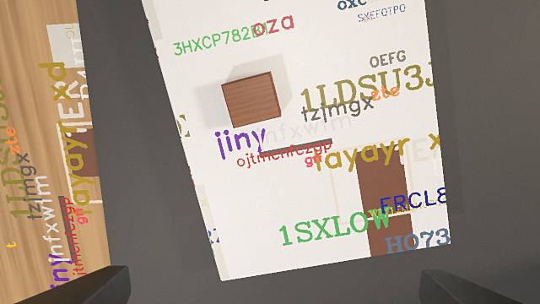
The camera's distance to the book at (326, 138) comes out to twenty-four centimetres.
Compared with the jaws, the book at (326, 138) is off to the right.
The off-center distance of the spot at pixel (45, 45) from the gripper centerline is fifteen centimetres left.
